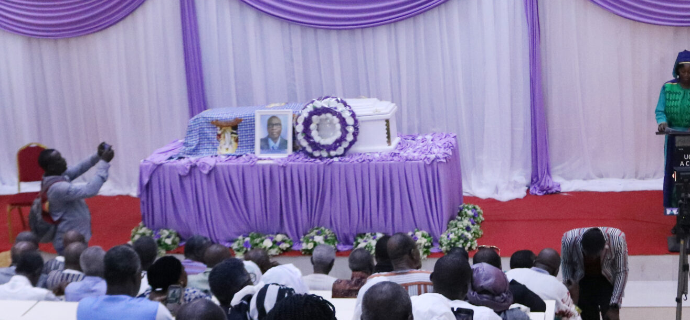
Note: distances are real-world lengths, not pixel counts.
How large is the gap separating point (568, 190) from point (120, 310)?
6205mm

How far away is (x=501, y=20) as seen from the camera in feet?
32.9

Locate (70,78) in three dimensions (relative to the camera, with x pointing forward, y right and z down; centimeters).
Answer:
(1113, -259, -77)

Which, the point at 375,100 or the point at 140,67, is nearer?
the point at 375,100

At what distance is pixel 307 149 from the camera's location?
28.5 feet

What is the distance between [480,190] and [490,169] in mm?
216

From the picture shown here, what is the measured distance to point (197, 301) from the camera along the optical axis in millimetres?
3381

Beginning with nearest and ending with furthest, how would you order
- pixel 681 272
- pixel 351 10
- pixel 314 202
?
pixel 681 272 < pixel 314 202 < pixel 351 10

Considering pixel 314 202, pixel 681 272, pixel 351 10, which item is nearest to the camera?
pixel 681 272

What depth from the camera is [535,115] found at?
10.0m

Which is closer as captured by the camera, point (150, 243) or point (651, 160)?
point (150, 243)

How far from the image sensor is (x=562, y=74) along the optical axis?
10151mm

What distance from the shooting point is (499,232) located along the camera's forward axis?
8944mm

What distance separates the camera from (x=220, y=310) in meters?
3.38

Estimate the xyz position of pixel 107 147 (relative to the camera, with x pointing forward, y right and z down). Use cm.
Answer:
(825, -166, -9)

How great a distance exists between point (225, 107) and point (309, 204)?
6.87 feet

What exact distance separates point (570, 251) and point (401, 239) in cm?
120

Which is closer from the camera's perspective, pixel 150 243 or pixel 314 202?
pixel 150 243

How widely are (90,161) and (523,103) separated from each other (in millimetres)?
3850

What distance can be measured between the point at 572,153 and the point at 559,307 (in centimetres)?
490

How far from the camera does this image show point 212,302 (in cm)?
343

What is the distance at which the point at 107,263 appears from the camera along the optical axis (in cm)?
479

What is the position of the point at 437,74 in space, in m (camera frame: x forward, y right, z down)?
(10.31, 0.83, -0.77)
